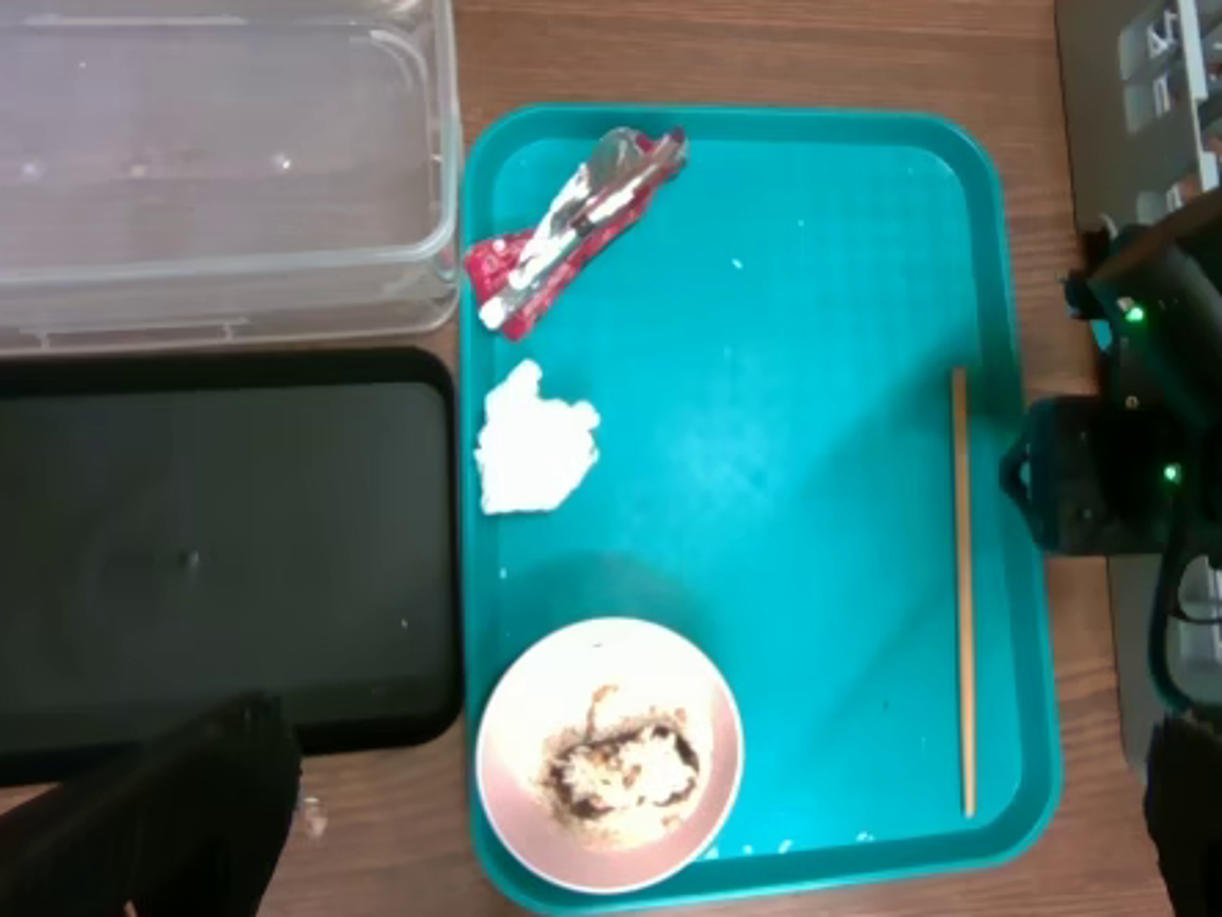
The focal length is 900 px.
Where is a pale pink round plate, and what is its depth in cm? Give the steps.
Position in the image: (623, 654)
Edge pixels: (477, 757), (741, 757)
Span in pixels = 741 - 477 = 264 px
True span ~ 12.1 cm
Depth = focal length * true span / span in pixels = 900 * 12.1 / 264 = 41.2 cm
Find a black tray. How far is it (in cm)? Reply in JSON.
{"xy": [152, 530], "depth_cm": 43.1}
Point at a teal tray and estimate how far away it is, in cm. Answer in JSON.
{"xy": [763, 329], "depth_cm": 49.6}
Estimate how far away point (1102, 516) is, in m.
0.359
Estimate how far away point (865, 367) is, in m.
0.503
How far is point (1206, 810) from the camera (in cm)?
8.5
